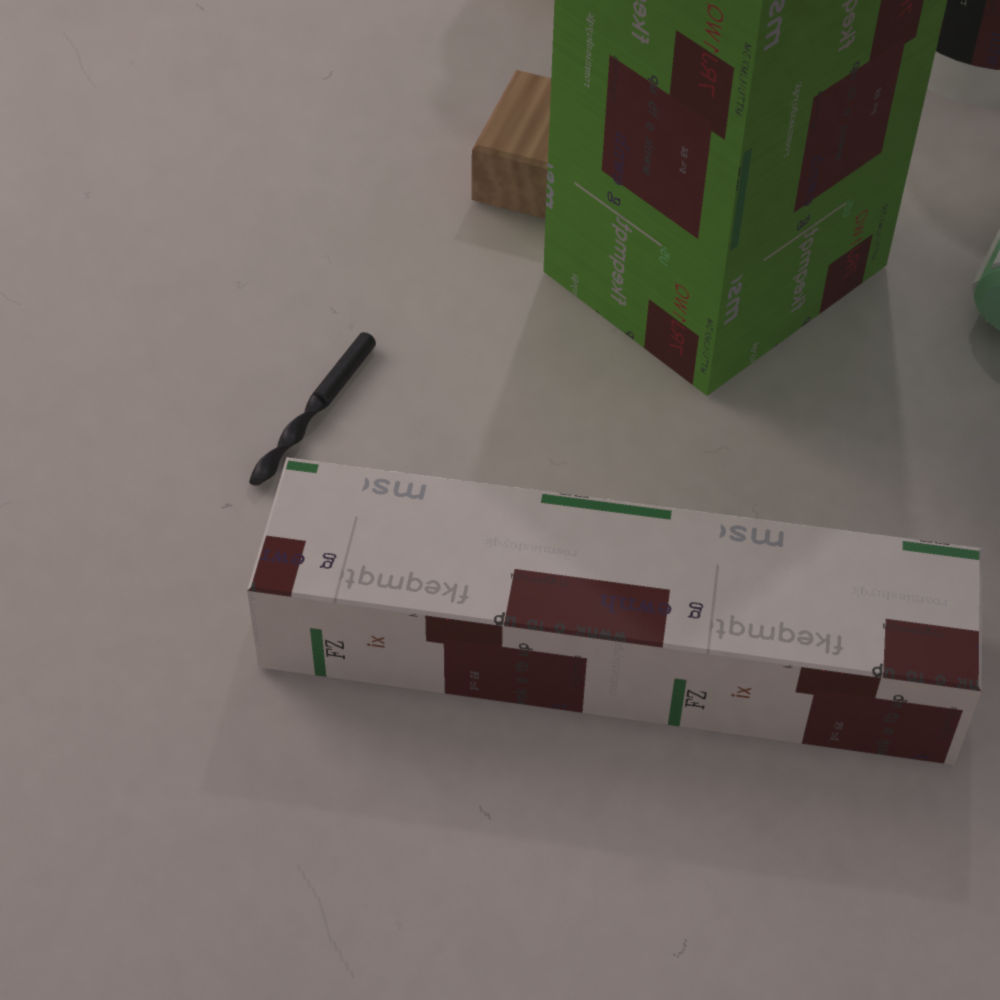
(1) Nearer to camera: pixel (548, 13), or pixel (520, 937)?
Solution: pixel (520, 937)
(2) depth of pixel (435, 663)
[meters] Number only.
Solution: 0.479
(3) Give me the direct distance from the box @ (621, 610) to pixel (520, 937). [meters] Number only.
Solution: 0.079
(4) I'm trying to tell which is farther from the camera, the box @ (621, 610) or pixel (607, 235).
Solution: pixel (607, 235)
